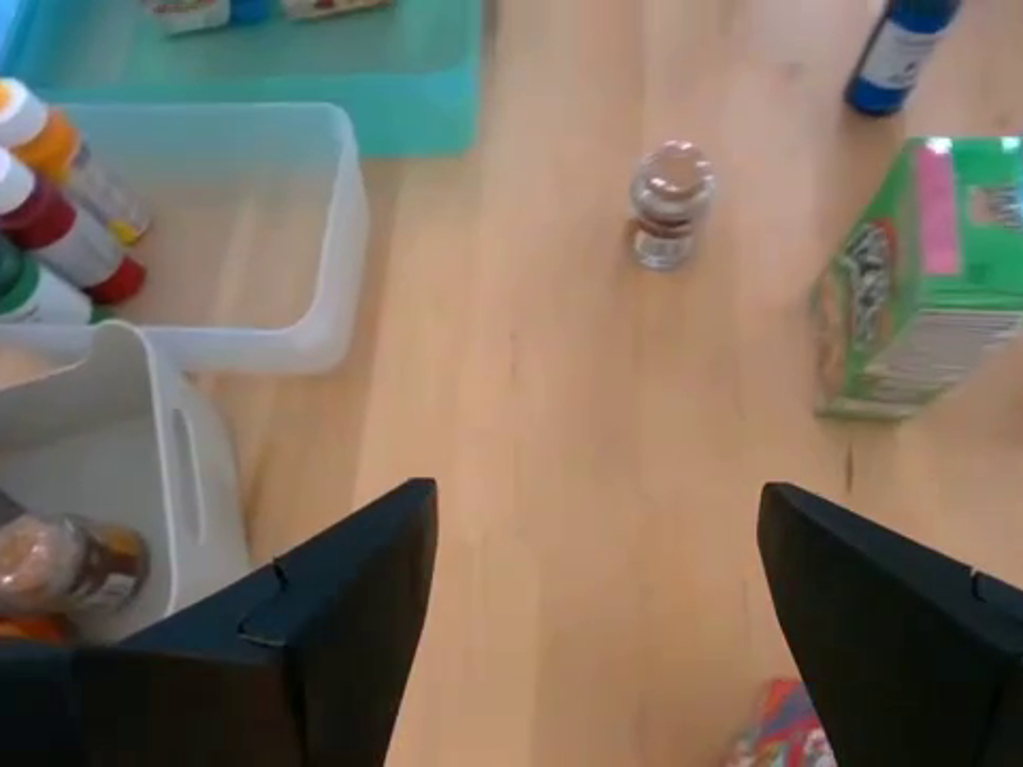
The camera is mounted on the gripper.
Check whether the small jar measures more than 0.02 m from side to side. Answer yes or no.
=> yes
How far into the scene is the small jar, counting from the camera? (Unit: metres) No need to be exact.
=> 0.33 m
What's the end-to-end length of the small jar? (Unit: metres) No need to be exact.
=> 0.07 m
